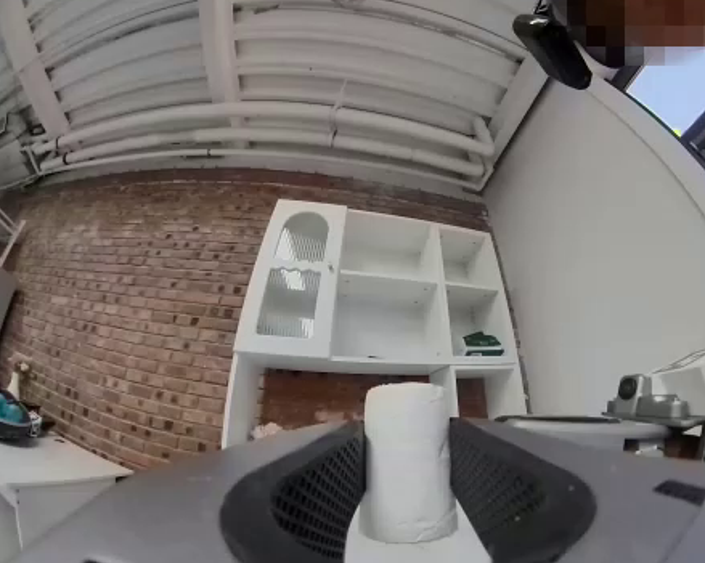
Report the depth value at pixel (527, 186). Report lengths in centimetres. around 127.0 cm
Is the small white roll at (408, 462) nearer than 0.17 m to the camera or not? yes
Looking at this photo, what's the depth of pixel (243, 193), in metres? around 1.605 m
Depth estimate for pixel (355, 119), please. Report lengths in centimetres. around 133.6 cm
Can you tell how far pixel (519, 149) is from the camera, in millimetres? around 1364 mm
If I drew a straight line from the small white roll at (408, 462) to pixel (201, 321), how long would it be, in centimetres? around 132.4 cm
